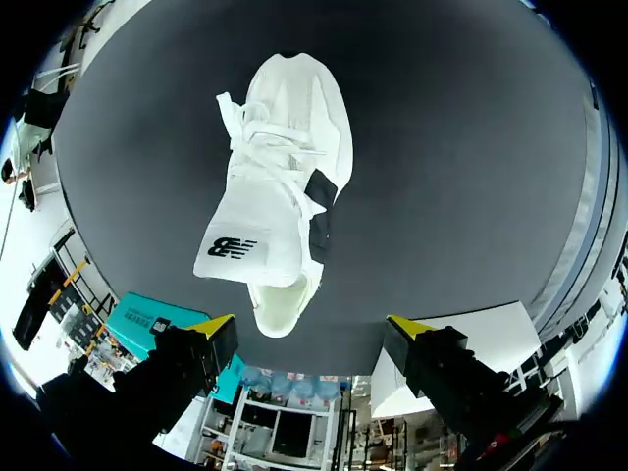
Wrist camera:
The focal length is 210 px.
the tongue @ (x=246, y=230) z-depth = 107 mm
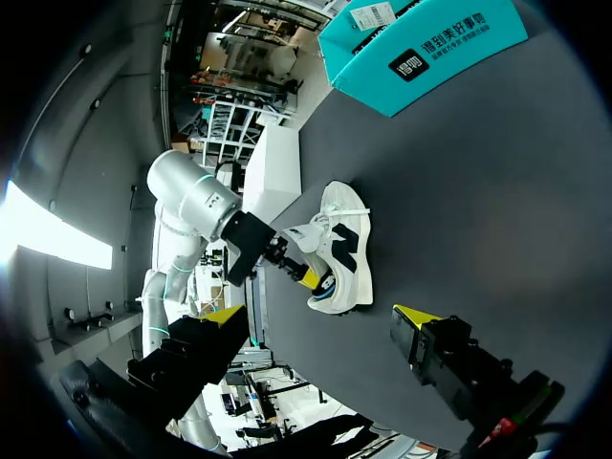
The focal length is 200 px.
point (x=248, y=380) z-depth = 1743 mm
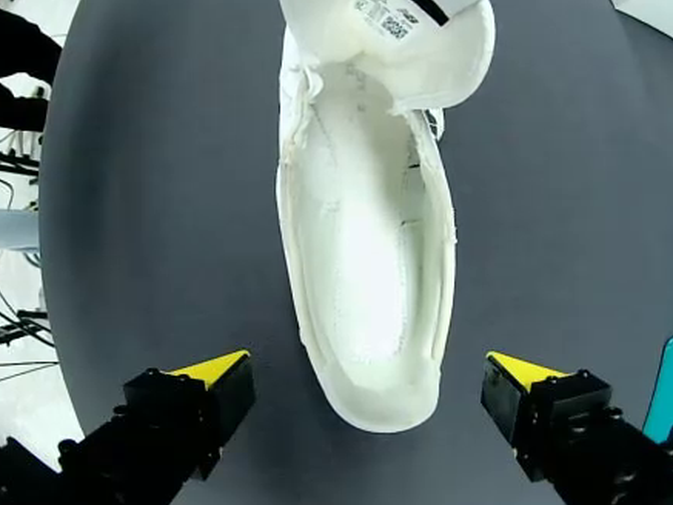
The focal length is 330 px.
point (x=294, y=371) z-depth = 233 mm
